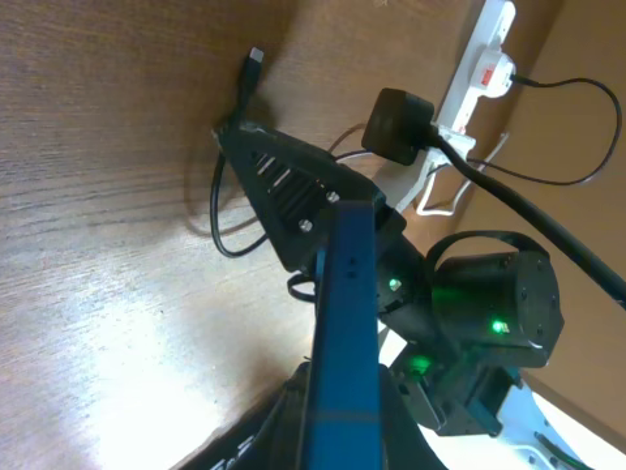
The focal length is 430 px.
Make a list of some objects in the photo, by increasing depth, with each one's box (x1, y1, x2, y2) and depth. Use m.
1. black power plug: [363, 89, 434, 166], 0.257 m
2. white power plug: [453, 44, 515, 133], 0.494 m

